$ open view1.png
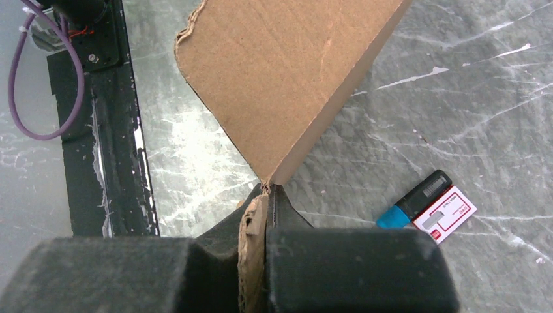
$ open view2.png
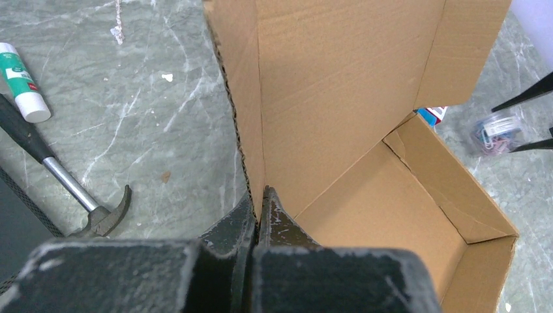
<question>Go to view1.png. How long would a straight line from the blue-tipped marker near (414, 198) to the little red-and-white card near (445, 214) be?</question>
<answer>3.8 cm</answer>
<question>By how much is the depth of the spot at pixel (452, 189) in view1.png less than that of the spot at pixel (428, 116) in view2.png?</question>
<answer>7.1 cm</answer>
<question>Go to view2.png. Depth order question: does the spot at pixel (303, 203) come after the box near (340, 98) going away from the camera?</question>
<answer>yes</answer>
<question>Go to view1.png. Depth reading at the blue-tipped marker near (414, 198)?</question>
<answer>34.4 cm</answer>
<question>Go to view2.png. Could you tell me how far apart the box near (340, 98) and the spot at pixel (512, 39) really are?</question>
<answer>66.1 cm</answer>
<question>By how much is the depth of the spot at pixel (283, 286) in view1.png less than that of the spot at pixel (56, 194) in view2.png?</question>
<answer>21.8 cm</answer>
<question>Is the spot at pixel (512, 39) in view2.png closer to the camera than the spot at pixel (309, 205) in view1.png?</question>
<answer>no</answer>
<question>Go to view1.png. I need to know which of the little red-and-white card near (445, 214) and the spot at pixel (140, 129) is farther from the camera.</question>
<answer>the spot at pixel (140, 129)</answer>
